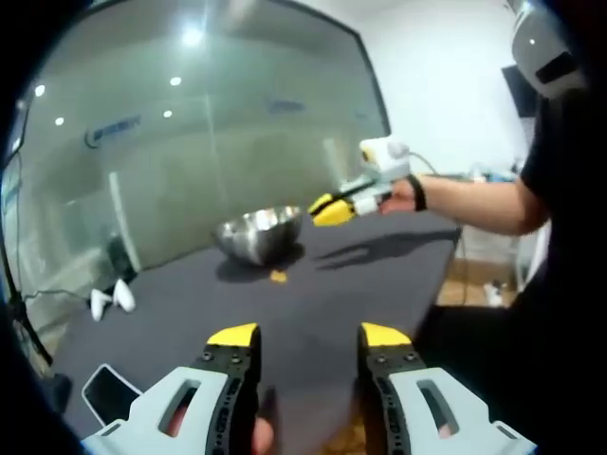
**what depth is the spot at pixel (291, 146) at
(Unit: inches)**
34.6 in

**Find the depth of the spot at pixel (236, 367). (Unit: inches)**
2.6 in

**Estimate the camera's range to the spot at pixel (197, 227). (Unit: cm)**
65.7 cm

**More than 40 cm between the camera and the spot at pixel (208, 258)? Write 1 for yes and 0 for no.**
1

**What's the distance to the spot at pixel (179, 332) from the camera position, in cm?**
21.4 cm

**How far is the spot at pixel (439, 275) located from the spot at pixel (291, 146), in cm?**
82.8 cm

